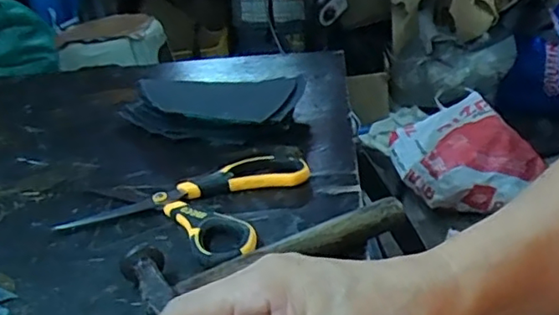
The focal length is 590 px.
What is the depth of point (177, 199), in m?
0.489
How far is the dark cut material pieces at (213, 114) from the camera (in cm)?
62.3
